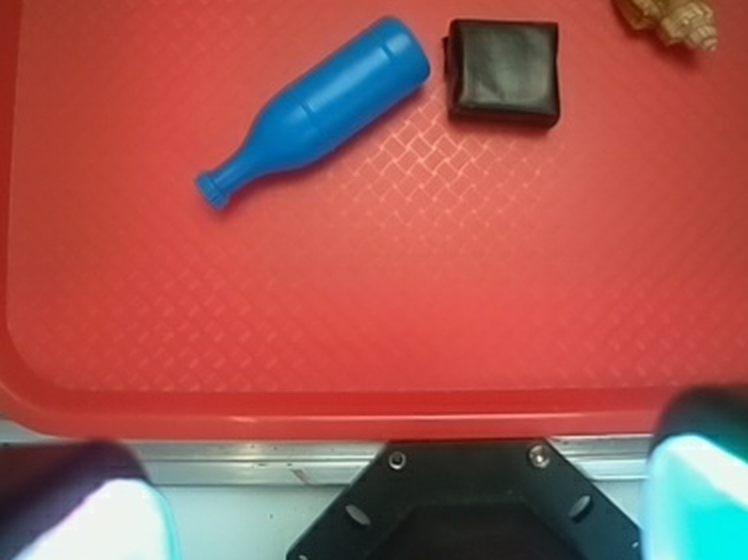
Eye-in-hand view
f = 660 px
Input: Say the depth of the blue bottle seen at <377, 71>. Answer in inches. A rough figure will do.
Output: 11 in
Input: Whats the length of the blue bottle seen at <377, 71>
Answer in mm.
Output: 116 mm
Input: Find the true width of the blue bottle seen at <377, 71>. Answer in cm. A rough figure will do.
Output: 3 cm
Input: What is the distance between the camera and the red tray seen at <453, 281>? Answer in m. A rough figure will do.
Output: 0.30 m
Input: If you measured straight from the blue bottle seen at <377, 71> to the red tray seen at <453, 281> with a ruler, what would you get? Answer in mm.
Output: 99 mm
